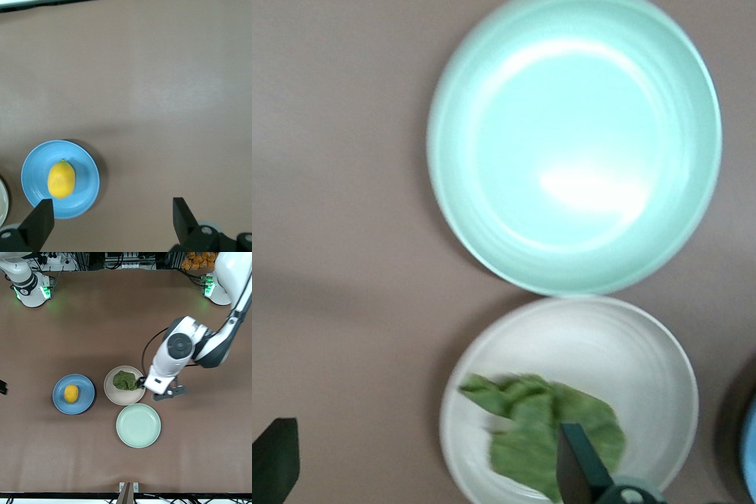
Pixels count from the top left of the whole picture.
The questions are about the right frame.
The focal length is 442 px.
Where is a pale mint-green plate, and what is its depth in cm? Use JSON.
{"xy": [577, 147], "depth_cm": 31.2}
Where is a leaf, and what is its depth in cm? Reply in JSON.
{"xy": [544, 431], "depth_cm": 33.2}
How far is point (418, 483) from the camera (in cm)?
35.9
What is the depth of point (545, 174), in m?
0.31
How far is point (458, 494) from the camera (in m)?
0.36
